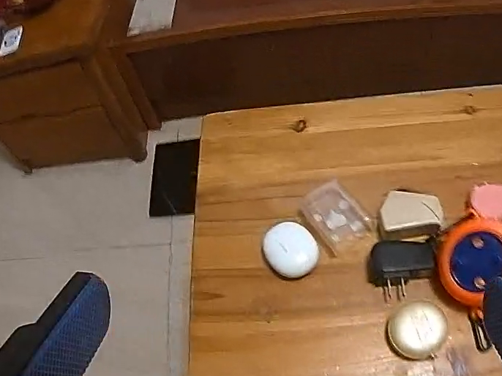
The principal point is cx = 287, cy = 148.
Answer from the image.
**From the gripper camera's point of view, where exactly is the black plug adapter? Please answer with x, y, z in m using the axes x right, y down, z forward.**
0.088, 0.098, 0.367

